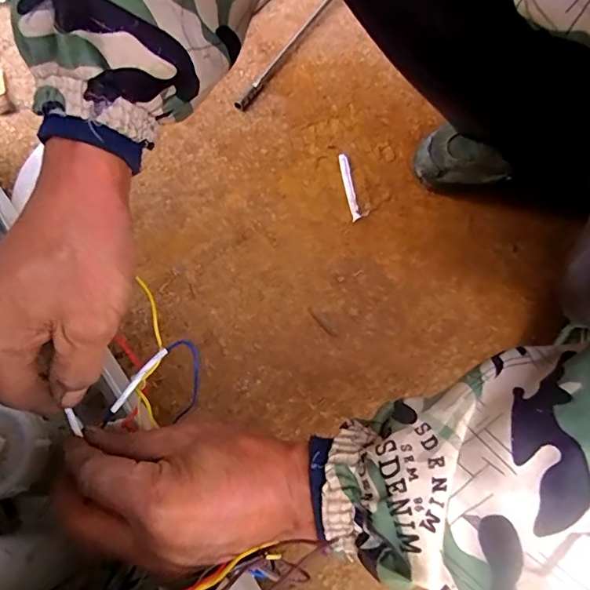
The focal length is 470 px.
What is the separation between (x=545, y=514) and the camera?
0.755 feet

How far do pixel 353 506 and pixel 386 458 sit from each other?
35mm

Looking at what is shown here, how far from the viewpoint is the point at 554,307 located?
1.728ft

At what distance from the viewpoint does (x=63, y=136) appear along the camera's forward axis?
0.217 meters

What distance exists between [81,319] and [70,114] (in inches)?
3.73

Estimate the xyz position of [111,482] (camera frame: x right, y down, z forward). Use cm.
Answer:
(-9.1, 9.3, 23.4)

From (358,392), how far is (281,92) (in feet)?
1.358

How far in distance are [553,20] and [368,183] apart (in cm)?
39.2

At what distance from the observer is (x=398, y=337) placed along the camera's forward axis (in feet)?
1.682

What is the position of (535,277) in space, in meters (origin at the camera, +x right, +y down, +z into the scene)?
(0.279, -0.020, 0.544)

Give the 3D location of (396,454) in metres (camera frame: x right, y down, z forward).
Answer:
(0.052, 0.081, 0.240)

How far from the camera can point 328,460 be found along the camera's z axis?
26.2 cm

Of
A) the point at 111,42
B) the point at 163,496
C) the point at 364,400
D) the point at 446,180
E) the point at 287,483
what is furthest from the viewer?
the point at 446,180

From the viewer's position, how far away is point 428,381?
0.496 meters

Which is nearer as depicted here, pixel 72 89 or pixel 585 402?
pixel 72 89

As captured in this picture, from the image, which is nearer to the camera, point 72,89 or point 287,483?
point 72,89

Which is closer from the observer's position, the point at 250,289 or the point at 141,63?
the point at 141,63

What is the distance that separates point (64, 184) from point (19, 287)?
0.052m

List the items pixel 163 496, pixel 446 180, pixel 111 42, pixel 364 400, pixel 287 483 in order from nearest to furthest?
pixel 111 42 < pixel 163 496 < pixel 287 483 < pixel 364 400 < pixel 446 180

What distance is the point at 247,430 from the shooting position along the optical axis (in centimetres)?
47.2

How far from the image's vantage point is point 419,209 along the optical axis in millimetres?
567

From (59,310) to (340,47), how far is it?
1.991ft

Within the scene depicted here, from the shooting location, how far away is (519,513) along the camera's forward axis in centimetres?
23.1
